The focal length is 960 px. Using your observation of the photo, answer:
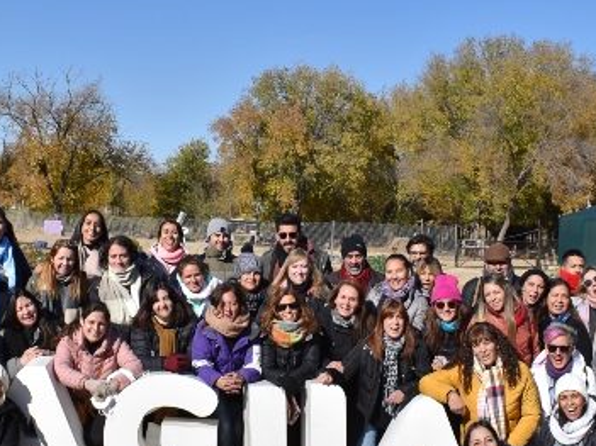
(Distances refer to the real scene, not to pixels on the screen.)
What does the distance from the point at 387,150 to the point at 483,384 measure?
156ft

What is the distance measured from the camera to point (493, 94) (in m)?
47.4

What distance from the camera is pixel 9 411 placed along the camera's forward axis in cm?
622

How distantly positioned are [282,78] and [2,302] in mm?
45327

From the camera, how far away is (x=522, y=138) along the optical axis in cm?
4663

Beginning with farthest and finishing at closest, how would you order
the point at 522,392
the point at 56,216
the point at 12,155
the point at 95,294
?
the point at 12,155 > the point at 56,216 > the point at 95,294 > the point at 522,392

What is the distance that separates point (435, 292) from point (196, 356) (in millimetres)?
1751

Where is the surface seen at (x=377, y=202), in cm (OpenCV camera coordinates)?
(436, -111, 5302)

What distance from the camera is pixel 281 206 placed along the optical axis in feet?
167

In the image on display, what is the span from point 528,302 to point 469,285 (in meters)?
0.50

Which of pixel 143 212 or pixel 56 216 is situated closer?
pixel 56 216

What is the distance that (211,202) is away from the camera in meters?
60.8

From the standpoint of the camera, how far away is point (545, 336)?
6.26 meters

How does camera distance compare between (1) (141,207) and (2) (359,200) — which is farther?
(1) (141,207)

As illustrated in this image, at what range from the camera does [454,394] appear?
6321mm

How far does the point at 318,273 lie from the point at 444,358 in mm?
1427

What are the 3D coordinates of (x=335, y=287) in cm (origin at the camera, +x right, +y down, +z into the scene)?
(29, 51, 753)

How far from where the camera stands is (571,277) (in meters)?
8.69

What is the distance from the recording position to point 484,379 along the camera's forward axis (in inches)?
245

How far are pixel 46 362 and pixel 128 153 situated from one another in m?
44.9

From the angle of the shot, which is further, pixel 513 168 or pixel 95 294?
pixel 513 168

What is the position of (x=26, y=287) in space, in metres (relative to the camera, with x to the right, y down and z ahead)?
(-2.11, 0.50, 7.40)

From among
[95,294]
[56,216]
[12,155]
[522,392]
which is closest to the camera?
[522,392]
